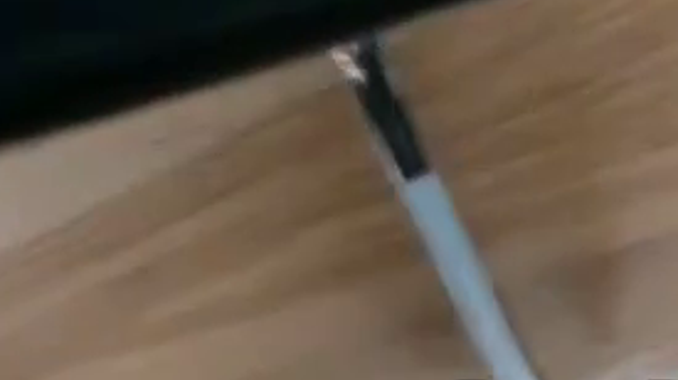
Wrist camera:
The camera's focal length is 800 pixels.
> From this vantage point, how far off is the spot at pixel (x=321, y=186)?
10.3 cm
> Say how far the spot at pixel (x=499, y=314) is from the spot at pixel (x=321, y=186).
3.1 cm
> What's the camera depth reading for the spot at pixel (x=228, y=141)?
10.1 cm
